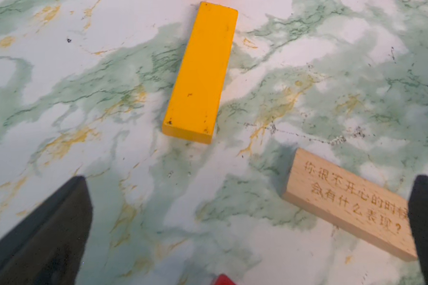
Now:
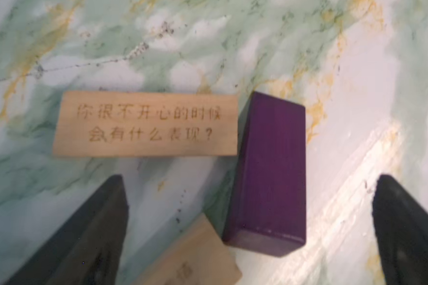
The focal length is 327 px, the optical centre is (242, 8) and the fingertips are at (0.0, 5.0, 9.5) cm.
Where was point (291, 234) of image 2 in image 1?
out of view
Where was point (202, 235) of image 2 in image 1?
out of view
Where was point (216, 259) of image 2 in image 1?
out of view
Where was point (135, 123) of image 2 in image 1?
[343, 193]
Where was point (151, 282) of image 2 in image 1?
out of view
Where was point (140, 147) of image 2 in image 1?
[345, 214]
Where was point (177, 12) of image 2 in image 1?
[368, 122]
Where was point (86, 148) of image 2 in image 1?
[308, 195]
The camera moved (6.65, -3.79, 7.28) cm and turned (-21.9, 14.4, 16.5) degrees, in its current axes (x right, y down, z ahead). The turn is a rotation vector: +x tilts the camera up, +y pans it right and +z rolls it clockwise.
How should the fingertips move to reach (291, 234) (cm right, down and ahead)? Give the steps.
In image 1: out of view, so can't triangulate
Depth by eye ≈ 13.3 cm
Right of the camera ≈ 2.0 cm
Down from the camera ≈ 8.7 cm
Offset = (right, down, depth) - fingertips = (2.0, 8.7, 13.3) - (0.0, 5.0, 9.5) = (2.0, 3.7, 3.8) cm
Between the fingers? no
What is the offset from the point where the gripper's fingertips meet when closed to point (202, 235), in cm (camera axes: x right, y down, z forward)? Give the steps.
In image 1: out of view, so can't triangulate
Depth by eye ≈ 13.6 cm
Right of the camera ≈ -1.7 cm
Down from the camera ≈ 8.9 cm
Offset = (right, down, depth) - fingertips = (-1.7, 8.9, 13.6) - (0.0, 5.0, 9.5) = (-1.7, 3.9, 4.1) cm
Between the fingers? no
